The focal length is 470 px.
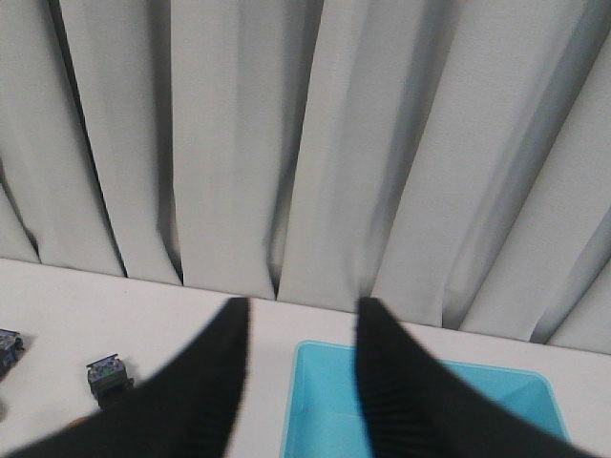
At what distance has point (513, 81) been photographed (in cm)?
38.6

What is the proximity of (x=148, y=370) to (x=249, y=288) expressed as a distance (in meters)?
0.157

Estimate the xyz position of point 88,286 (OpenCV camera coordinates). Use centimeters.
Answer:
(-28.0, 9.0, 62.0)

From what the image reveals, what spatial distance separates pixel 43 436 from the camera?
45.9 centimetres

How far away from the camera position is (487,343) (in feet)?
1.983

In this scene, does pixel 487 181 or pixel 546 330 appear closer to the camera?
pixel 487 181

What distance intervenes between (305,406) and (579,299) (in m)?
0.349

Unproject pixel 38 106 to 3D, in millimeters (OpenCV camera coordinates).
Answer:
(-262, -111, 472)

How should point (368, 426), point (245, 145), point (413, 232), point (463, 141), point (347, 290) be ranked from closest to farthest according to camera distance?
point (368, 426)
point (463, 141)
point (245, 145)
point (413, 232)
point (347, 290)

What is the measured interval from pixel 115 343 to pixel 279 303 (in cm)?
20.4

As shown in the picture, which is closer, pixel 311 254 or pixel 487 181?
pixel 487 181

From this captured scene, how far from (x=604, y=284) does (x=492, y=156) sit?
0.228 m

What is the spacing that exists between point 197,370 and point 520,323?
0.588 metres

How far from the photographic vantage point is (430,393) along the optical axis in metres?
0.073

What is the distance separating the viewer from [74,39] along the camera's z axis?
1.322 feet

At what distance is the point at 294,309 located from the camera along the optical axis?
62.1 cm

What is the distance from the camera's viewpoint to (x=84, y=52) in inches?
16.21

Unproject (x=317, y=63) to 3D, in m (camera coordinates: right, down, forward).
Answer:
(0.013, -0.132, 0.403)

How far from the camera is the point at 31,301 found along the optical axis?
1.946 feet

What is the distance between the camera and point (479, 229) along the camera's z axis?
52.1cm

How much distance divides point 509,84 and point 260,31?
210mm

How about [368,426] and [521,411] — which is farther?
[521,411]

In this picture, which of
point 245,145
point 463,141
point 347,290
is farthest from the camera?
point 347,290
